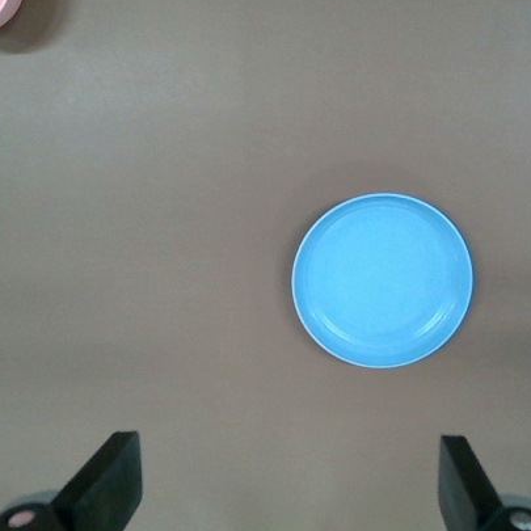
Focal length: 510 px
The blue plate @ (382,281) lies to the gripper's right.
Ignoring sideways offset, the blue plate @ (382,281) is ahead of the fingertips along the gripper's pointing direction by 41.7 cm.
